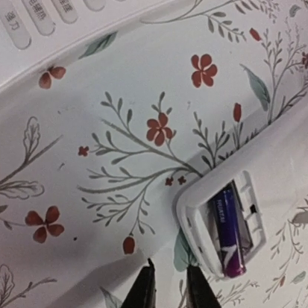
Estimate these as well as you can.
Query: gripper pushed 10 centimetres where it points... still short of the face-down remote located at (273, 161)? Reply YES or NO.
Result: NO.
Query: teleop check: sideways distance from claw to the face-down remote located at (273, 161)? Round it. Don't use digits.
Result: Five centimetres right.
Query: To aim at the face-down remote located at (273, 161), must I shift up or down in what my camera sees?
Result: Up.
